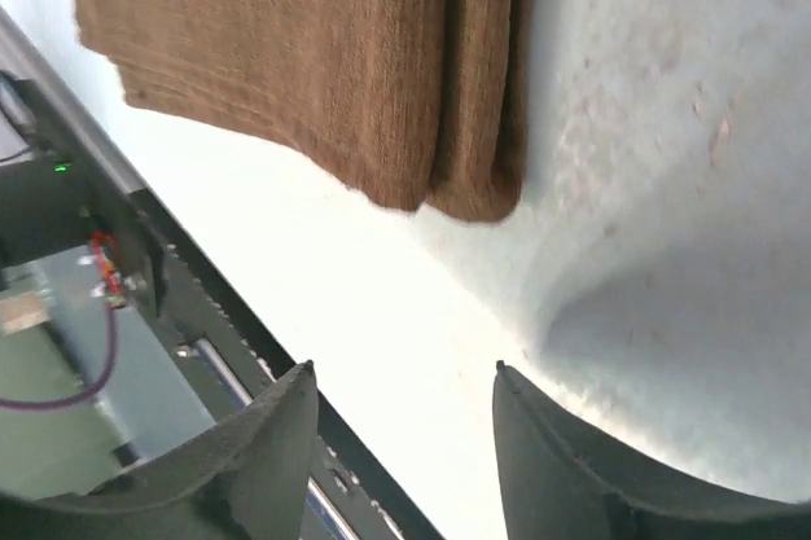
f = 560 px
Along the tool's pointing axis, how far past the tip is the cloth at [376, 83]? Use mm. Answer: 44mm.
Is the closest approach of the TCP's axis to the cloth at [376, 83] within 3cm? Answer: No.
